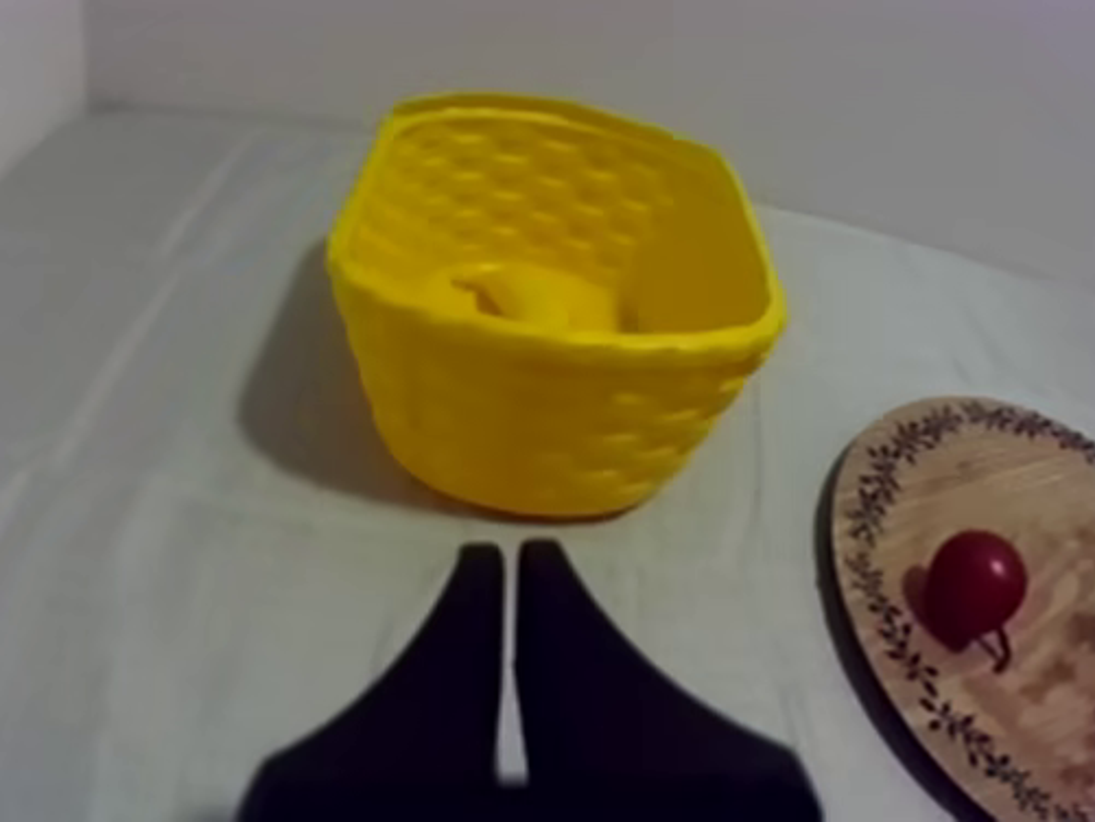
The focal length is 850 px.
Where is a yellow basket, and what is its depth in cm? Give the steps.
Pixel: (551, 427)
Endpoints: (328, 245), (753, 372)
Apparent span = sqrt((753 - 328)^2 + (372 - 245)^2) = 444 px
Physical span: about 18.4 cm
Depth = focal length * physical span / apparent span = 850 * 18.4 / 444 = 35.2 cm
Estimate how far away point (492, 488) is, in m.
0.377
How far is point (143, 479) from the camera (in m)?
0.374
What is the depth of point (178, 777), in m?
0.264
